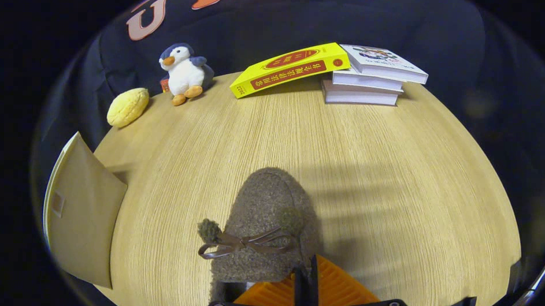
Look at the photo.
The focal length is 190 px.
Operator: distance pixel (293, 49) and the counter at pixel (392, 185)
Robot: Approx. 59.6 centimetres
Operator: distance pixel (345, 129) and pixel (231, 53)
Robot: Approx. 57.1 centimetres
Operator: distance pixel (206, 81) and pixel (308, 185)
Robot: Approx. 45.6 centimetres
